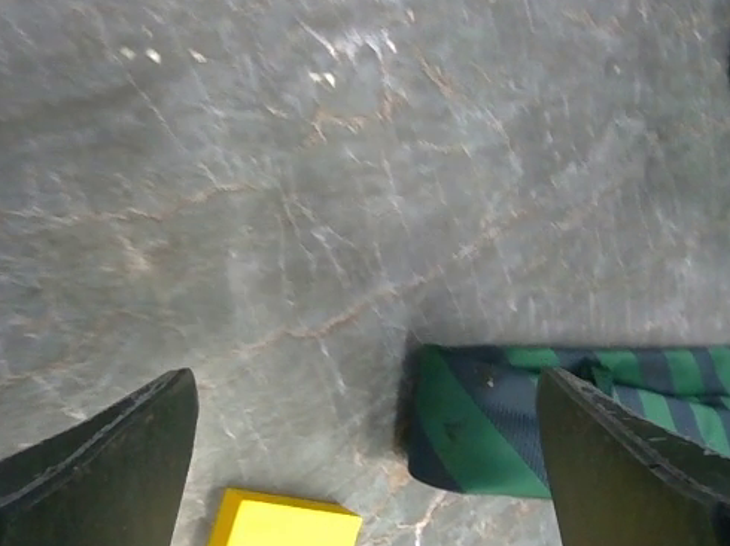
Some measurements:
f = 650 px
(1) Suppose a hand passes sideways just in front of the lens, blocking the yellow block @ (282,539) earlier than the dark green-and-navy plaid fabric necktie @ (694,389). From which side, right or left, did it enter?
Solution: left
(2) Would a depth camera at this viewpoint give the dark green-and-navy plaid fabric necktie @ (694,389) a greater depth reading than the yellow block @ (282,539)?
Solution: yes
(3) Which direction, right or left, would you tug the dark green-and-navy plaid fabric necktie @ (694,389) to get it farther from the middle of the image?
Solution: right
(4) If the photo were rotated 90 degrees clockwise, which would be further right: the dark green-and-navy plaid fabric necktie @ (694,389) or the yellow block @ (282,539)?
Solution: the dark green-and-navy plaid fabric necktie
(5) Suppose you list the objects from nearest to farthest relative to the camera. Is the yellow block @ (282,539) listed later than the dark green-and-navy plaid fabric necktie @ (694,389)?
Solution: no
